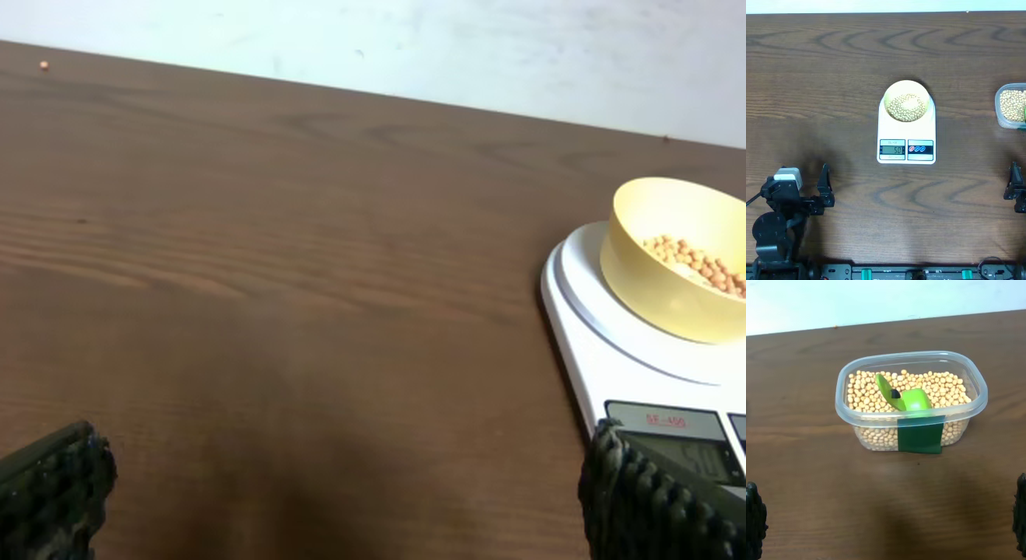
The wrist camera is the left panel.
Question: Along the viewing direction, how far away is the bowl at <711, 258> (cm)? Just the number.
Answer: 35.2

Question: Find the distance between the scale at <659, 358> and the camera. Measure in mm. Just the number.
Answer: 292

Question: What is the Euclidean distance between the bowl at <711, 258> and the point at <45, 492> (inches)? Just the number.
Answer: 15.6

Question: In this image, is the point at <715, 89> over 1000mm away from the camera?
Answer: no

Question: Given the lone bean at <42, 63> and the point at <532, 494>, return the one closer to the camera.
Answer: point at <532, 494>

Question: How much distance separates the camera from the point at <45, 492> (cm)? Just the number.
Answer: 7.8

